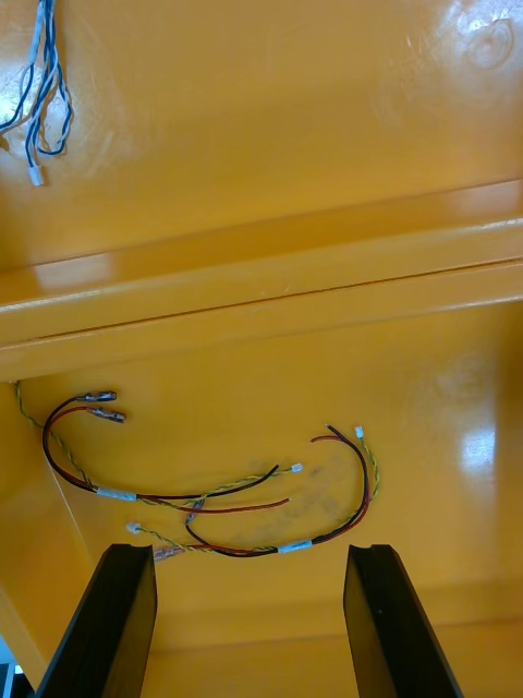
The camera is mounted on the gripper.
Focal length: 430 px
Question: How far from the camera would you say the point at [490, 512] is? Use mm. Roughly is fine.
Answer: The camera's distance to the point at [490, 512] comes out to 274 millimeters.

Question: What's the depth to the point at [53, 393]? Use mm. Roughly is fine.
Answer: The estimated depth of the point at [53, 393] from the camera is 243 millimeters.

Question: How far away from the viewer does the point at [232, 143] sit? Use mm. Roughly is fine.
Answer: The point at [232, 143] is at a depth of 193 millimeters.

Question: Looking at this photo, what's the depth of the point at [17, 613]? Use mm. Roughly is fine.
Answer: The estimated depth of the point at [17, 613] from the camera is 223 millimeters.

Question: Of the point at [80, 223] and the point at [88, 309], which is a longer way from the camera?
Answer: Out of the point at [80, 223] and the point at [88, 309], the one further from the camera is the point at [80, 223].

